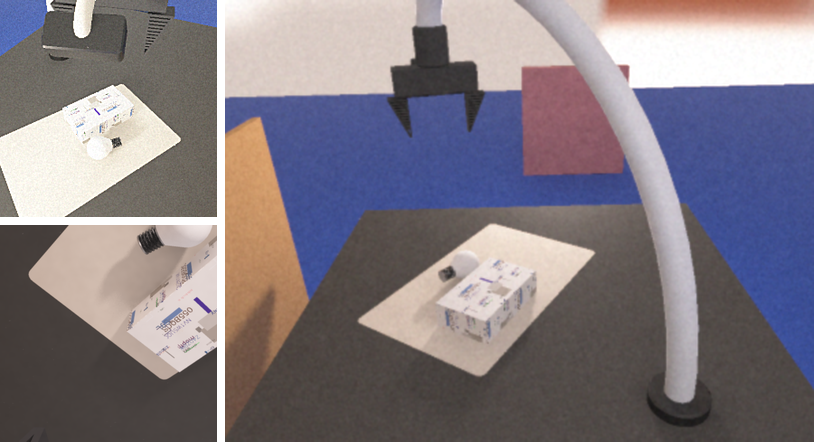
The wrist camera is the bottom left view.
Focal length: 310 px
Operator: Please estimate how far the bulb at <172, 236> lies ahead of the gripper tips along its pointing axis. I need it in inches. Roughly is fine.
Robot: 10
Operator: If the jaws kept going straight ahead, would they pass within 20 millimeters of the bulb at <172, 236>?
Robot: yes
